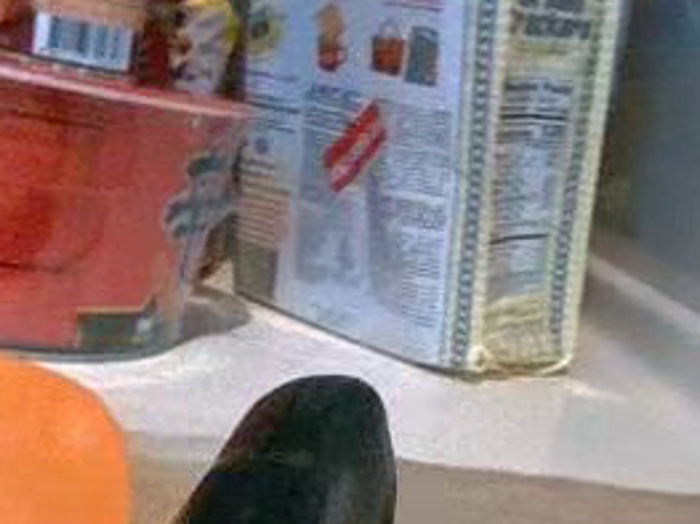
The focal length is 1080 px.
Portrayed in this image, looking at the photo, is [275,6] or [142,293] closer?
[142,293]

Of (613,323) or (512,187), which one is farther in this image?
(613,323)

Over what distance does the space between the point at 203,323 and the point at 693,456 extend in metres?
0.186

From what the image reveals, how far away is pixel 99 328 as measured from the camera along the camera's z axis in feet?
1.114

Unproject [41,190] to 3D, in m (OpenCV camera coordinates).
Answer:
(-0.085, -0.019, 0.320)

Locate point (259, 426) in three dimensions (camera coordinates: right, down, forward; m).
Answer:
(-0.007, 0.013, 0.087)

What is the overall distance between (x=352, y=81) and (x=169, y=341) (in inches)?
4.62

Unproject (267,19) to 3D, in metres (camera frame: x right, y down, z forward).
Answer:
(-0.030, -0.094, 0.436)

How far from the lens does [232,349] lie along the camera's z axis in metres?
0.382

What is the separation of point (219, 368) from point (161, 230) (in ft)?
0.164

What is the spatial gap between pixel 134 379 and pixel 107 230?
0.045 metres

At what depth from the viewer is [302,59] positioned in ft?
1.393

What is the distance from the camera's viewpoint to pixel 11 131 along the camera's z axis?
0.314 meters

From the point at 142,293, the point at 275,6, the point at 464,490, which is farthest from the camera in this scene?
the point at 275,6

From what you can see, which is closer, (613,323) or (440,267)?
(440,267)

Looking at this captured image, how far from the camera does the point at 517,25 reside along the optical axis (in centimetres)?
37.3

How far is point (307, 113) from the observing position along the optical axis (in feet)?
1.402

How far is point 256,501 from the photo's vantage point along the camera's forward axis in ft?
0.242

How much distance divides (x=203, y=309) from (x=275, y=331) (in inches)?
1.26

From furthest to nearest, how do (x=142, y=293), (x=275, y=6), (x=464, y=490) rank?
(x=275, y=6) → (x=142, y=293) → (x=464, y=490)

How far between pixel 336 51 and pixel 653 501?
0.210 m

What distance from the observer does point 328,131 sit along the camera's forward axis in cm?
41.9

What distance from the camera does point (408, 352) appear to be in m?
0.399
